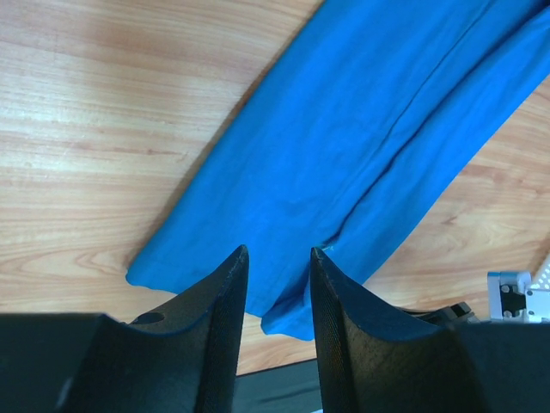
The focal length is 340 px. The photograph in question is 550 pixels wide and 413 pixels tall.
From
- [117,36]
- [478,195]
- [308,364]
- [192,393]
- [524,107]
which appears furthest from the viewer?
[308,364]

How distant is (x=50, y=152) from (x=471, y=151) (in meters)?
0.349

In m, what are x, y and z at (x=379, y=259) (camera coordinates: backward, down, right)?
(-0.348, 0.052, 0.102)

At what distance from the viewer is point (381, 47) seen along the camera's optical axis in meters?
0.233

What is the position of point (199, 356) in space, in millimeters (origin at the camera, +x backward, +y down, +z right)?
(-60, 27, -15)

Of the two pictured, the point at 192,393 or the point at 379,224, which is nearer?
the point at 192,393

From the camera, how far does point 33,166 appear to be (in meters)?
0.187

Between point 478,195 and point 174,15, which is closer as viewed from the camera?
point 174,15

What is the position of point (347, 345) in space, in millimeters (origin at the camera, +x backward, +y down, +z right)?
(-65, 27, 13)

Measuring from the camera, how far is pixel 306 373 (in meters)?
0.423

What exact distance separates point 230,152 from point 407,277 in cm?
29.3

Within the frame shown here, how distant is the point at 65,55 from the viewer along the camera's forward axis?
6.61 inches

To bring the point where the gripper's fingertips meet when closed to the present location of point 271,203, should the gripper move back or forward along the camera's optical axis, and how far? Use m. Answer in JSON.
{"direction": "forward", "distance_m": 0.115}

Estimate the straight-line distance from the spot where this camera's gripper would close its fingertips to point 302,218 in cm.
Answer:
13.7

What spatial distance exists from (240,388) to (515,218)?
41.9cm

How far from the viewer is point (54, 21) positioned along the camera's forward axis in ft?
0.525

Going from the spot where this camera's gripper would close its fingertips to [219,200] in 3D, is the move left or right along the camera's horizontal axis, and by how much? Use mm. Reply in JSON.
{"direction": "left", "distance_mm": 43}

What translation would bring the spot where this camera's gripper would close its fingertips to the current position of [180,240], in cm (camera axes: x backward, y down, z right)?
(-9.2, 0.2, -7.1)

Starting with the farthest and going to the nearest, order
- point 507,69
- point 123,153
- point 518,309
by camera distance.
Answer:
point 507,69
point 518,309
point 123,153

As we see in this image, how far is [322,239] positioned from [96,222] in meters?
0.184

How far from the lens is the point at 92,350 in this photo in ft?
0.106

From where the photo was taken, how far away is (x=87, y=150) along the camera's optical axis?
194 millimetres

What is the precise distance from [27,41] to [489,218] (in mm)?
477

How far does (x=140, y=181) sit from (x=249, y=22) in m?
0.119

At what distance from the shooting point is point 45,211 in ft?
0.662

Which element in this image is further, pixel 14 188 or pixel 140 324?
pixel 14 188

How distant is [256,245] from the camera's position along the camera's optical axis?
279mm
